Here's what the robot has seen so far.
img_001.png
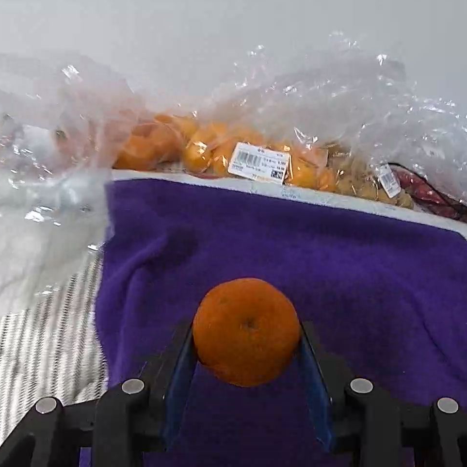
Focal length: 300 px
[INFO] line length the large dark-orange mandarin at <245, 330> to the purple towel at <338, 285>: 15.5 cm
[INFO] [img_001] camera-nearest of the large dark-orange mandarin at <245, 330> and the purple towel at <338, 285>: the large dark-orange mandarin
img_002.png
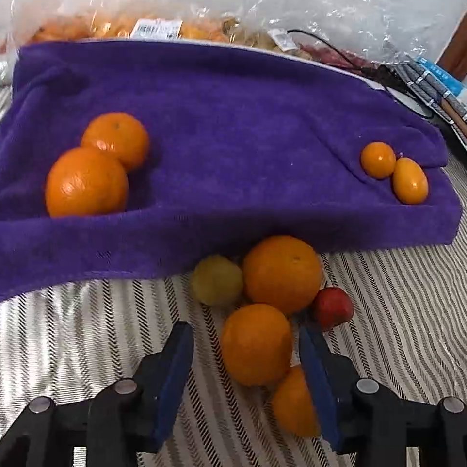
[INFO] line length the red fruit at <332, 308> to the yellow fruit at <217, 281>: 5.8 cm
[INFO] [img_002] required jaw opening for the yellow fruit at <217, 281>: 2.4 cm
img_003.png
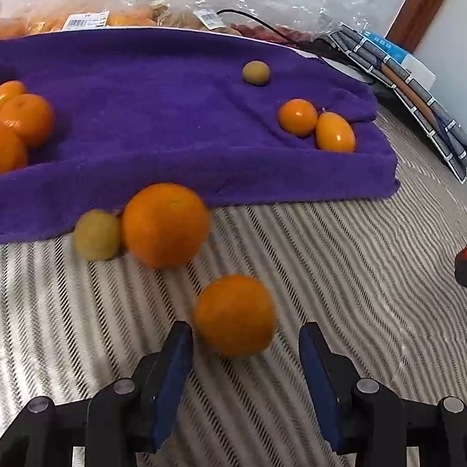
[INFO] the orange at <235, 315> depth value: 11.1 cm
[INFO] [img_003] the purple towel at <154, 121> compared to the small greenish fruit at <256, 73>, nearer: the purple towel
